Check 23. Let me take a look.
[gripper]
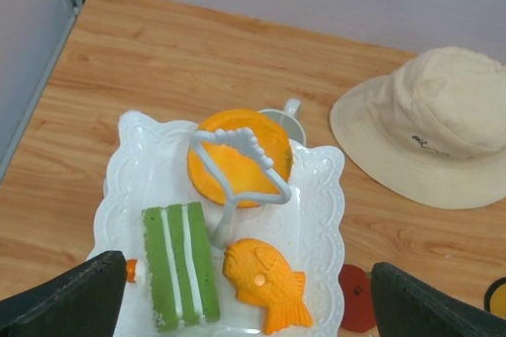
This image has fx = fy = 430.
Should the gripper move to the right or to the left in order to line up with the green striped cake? left
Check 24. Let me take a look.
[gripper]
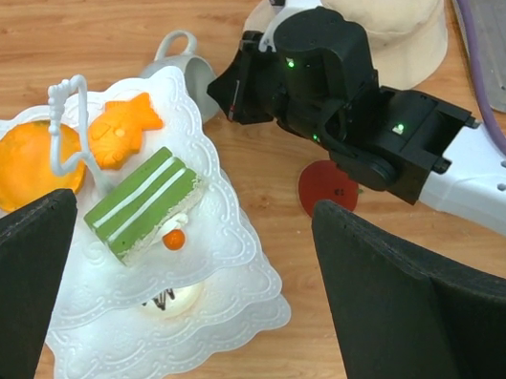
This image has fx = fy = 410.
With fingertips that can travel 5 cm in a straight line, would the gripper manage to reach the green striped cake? nope
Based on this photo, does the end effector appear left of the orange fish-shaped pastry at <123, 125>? nope
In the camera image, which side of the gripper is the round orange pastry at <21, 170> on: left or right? left
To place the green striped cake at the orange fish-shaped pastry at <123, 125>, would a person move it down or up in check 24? up
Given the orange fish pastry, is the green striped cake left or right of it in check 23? left
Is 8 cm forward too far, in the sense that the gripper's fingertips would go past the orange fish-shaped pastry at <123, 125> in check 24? nope
